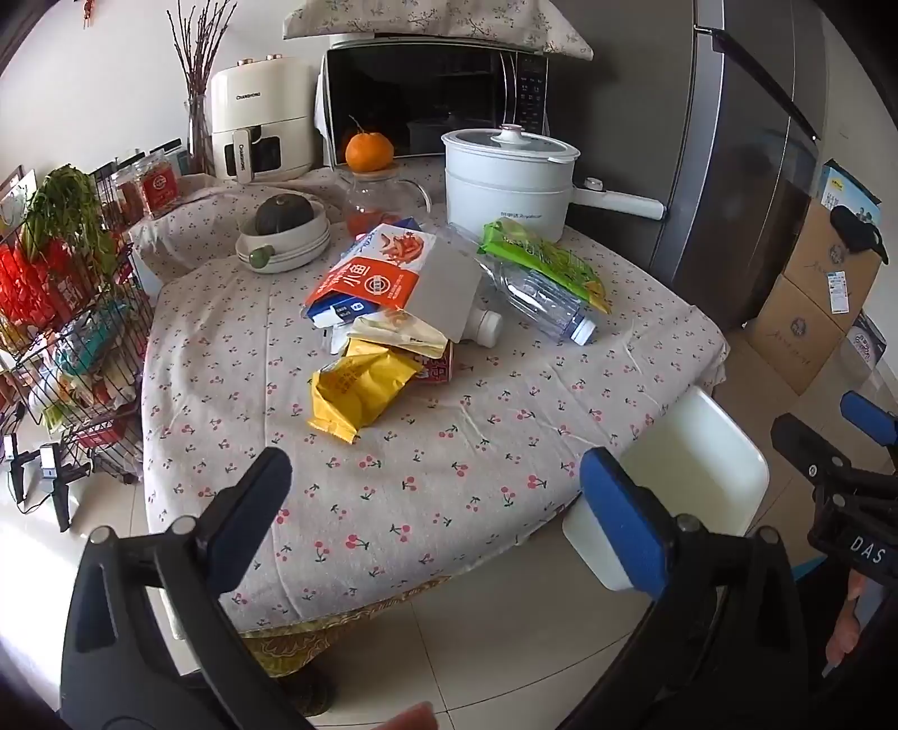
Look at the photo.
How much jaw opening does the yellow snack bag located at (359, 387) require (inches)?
2.5 inches.

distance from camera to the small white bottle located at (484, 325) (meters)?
0.365 meters.

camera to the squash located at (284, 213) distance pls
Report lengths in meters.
0.476 meters.

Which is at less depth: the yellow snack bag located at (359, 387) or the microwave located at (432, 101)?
The yellow snack bag.

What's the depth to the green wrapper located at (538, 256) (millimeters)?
385 millimeters.

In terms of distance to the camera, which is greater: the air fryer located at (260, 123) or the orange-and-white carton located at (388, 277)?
The air fryer.

